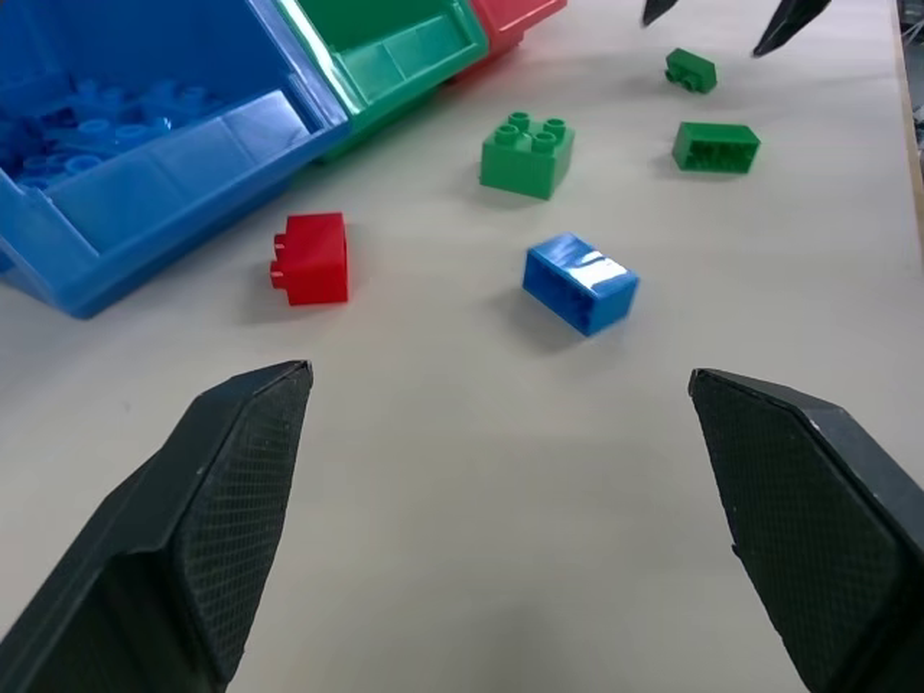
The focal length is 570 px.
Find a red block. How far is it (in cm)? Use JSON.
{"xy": [309, 266], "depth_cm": 18.5}
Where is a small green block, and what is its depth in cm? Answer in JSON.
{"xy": [527, 152], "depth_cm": 23.9}
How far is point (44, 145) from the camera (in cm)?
24.5
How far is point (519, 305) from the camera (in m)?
0.196
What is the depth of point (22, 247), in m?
0.142
